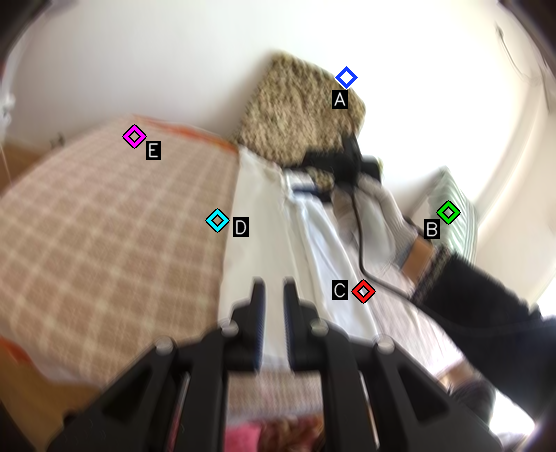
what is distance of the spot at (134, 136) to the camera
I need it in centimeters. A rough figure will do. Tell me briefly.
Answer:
Close to 39 centimeters.
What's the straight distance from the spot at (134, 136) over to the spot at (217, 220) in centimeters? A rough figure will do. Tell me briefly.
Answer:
The distance is about 34 centimeters.
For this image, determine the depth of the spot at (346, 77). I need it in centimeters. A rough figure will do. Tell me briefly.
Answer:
It's about 57 centimeters away.
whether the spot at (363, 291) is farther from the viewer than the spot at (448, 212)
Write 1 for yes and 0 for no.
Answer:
0
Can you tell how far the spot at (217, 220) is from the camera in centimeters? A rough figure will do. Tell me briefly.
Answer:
The camera is 30 centimeters from the spot at (217, 220).
